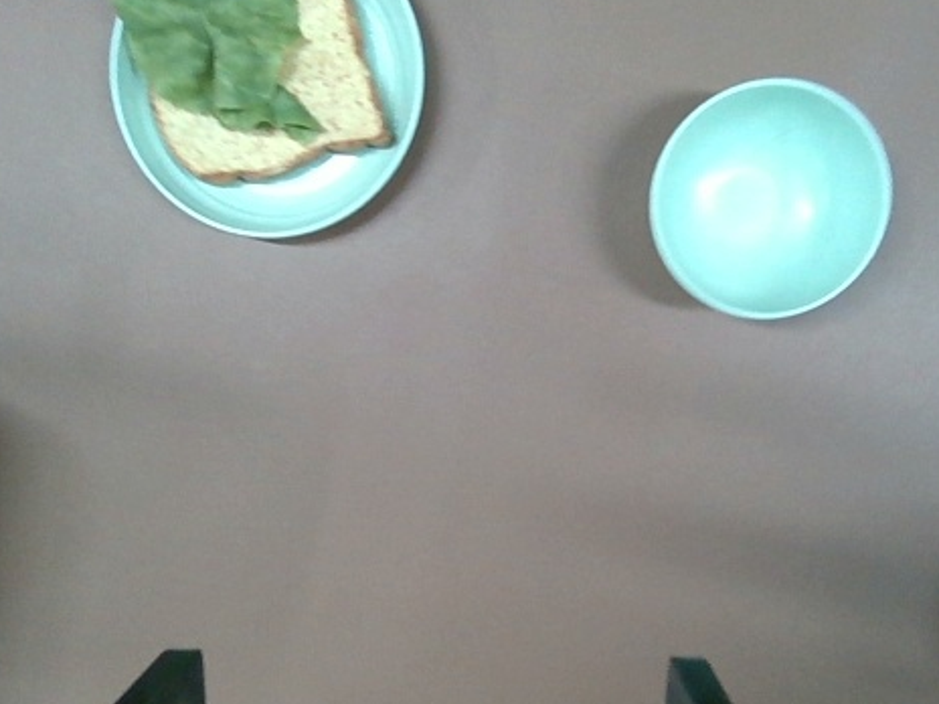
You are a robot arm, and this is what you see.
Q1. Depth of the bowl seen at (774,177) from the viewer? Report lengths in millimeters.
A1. 491 mm

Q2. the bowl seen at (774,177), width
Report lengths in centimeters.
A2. 13.7 cm

